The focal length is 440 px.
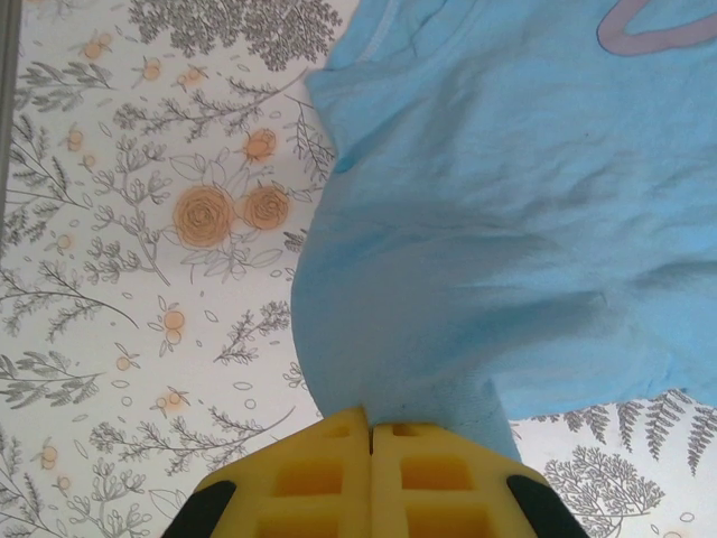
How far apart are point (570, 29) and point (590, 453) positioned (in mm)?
231

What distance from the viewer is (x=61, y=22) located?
0.30 metres

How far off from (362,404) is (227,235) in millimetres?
194

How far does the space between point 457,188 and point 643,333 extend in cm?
11.6

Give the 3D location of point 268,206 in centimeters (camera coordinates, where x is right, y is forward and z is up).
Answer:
(-5.6, 26.2, 3.8)

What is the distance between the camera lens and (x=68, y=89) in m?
0.29

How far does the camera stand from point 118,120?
0.28 meters

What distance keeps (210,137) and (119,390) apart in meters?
0.17

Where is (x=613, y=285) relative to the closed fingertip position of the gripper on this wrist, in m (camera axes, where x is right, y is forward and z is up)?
(0.124, 0.123, 0.027)

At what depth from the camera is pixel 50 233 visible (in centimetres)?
28.3

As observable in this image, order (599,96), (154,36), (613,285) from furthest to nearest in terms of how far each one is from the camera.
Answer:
(154,36) → (599,96) → (613,285)

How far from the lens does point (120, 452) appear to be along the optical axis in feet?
0.86

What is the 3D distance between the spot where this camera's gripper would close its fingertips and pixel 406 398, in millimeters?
10

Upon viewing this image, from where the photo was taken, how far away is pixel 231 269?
0.860 feet

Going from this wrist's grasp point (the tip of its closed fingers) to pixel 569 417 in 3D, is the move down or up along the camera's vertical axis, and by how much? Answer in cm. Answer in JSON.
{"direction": "down", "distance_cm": 4.3}

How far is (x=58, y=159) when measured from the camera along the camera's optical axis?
0.940 ft

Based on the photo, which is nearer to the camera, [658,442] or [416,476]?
[416,476]

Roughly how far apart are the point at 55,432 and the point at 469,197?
289 millimetres

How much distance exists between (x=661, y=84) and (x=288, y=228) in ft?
0.72

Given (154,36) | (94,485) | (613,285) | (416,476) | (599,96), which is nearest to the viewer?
(416,476)

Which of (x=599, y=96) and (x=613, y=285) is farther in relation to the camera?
(x=599, y=96)

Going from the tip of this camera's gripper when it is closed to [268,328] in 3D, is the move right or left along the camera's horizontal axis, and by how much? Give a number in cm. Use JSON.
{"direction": "left", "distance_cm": 5.7}

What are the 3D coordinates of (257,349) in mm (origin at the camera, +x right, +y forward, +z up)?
(-62, 255, -46)

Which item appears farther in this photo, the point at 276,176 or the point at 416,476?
the point at 276,176

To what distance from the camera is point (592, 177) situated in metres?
0.23

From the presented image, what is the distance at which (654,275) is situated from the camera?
0.22 metres

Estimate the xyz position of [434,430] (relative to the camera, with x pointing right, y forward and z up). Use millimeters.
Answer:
(13, 79, -29)
